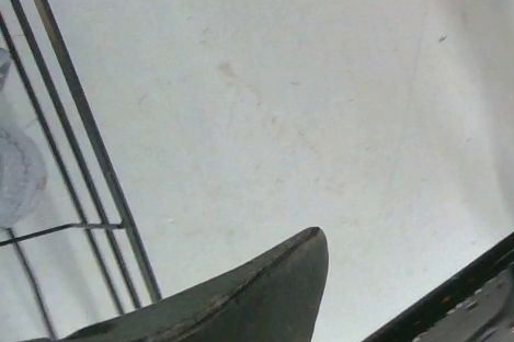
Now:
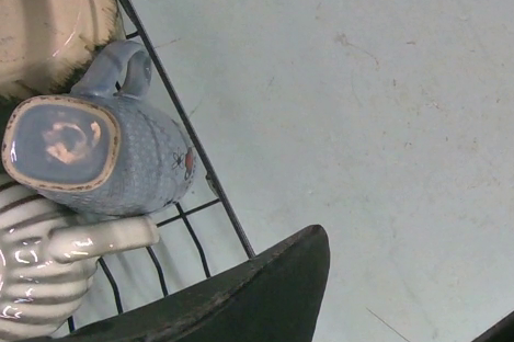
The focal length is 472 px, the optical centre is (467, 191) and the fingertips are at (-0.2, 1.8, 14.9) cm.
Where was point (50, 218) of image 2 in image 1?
out of view
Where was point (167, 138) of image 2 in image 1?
[28, 163]
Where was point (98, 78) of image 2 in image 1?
out of view
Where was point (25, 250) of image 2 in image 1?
out of view
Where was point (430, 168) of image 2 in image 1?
[297, 205]
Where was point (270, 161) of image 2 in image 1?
[128, 185]
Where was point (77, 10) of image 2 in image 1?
out of view
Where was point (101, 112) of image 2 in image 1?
out of view
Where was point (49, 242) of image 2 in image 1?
out of view
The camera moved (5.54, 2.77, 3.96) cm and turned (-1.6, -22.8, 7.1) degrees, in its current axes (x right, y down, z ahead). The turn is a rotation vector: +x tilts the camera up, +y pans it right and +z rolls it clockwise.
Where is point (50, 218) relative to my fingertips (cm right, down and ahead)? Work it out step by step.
Same point in image 1: out of view, so can't triangulate
Depth by eye ≈ 23.2 cm
Right of the camera ≈ -20.7 cm
Down from the camera ≈ 1.3 cm
Offset = (right, down, depth) - fingertips = (-20.7, 1.3, 23.2) - (-0.2, 1.8, 14.9) = (-20.5, -0.5, 8.3) cm
Between the fingers? no
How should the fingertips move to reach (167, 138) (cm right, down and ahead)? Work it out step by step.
Same point in image 1: (28, 163)
Lens distortion: small
Without the rotation = (28, 163) rotated by (1.6, 22.8, -7.1) degrees = (293, 190)
Parallax in x = 293 - 167 = 126 px
Pixels from centre = 293 - 467 = -174 px
Depth = (focal length · move right - pixels from centre · move ahead) / parallax = (472 · 5.54 - (-174) · 3.96) / 126 = (2614.88 - (-689.04)) / 126 = 3303.92 / 126 = 26.2 cm
Right of the camera ≈ -16.8 cm
Down from the camera ≈ -3.0 cm
Offset = (right, down, depth) - fingertips = (-16.8, -3.0, 26.2) - (-0.2, 1.8, 14.9) = (-16.6, -4.8, 11.3) cm
Between the fingers? no
